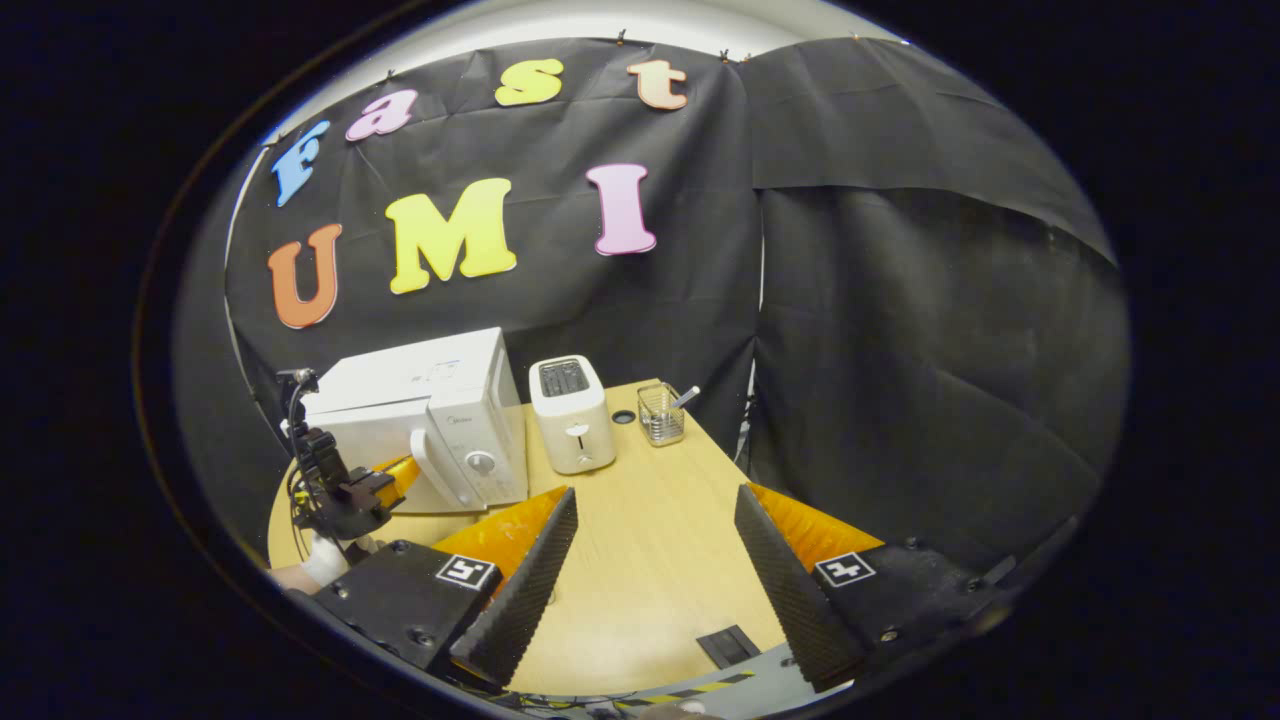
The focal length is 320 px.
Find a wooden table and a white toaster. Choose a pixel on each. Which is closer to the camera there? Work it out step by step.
Wooden table: at (651, 569), depth ≈ 34.8 cm
White toaster: at (572, 415), depth ≈ 48.2 cm
Depths: 34.8 < 48.2
Answer: wooden table
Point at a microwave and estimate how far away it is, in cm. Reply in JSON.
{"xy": [440, 399], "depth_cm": 34.6}
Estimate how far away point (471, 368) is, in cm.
42.6
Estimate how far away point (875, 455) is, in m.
0.627
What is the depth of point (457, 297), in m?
0.723
